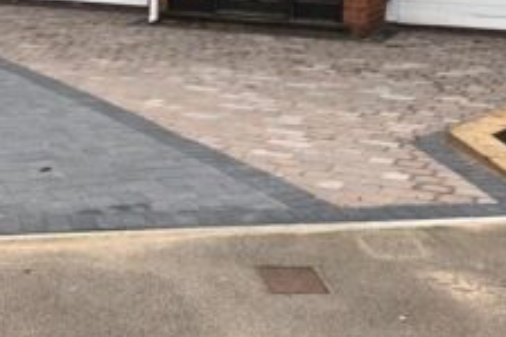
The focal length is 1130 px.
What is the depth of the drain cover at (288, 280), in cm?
477.7
